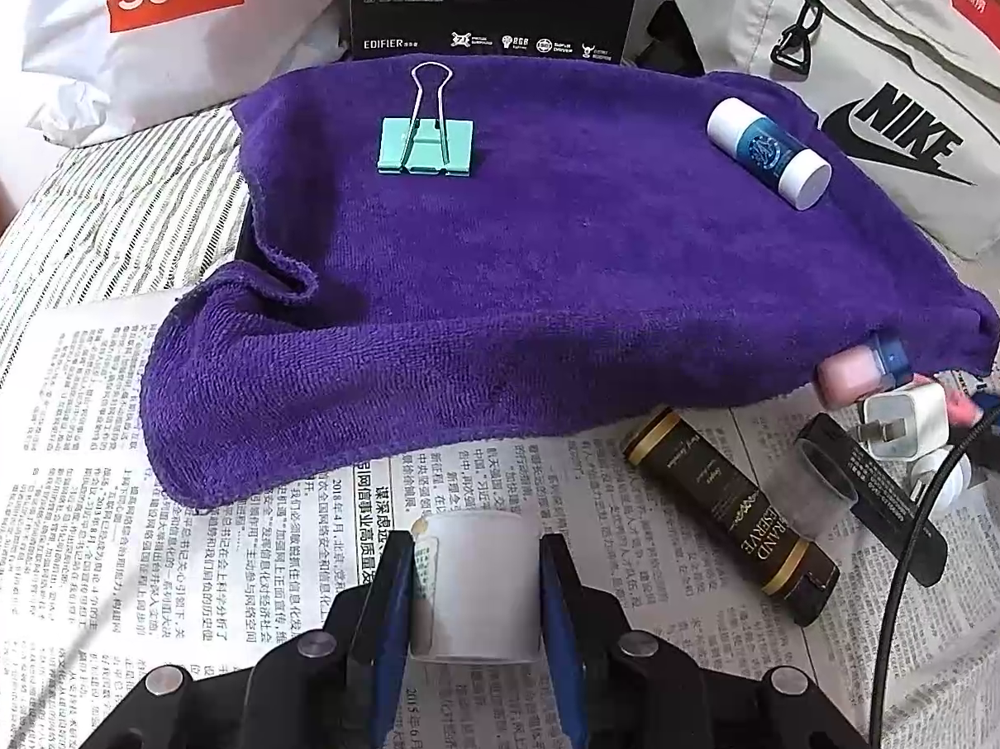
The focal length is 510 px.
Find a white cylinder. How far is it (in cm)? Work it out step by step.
Location: (474, 560)
Endpoints: (414, 587), (539, 587)
Span in pixels = 539 - 414 = 125 px
Actual span: about 2.5 cm
Distance = focal length * actual span / span in pixels = 510 * 2.5 / 125 = 10.2 cm
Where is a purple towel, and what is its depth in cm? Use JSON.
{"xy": [607, 269], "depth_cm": 18.1}
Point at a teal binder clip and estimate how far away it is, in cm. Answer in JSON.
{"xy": [438, 146], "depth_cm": 20.1}
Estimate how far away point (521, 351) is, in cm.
12.2
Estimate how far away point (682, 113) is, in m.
0.25
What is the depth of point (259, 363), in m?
0.11
